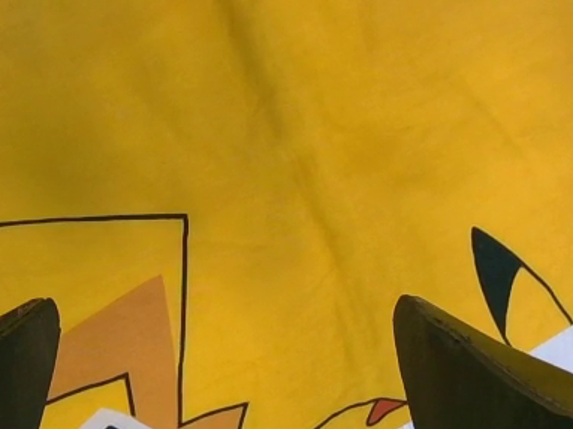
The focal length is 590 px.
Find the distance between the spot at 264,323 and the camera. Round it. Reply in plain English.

Around 0.23m.

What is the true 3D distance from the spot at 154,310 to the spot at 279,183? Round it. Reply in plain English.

0.07m

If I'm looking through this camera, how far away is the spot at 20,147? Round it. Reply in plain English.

0.18m, roughly.

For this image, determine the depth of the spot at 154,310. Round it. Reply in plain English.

Around 0.21m.

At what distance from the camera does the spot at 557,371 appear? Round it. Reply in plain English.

The depth is 0.10m.

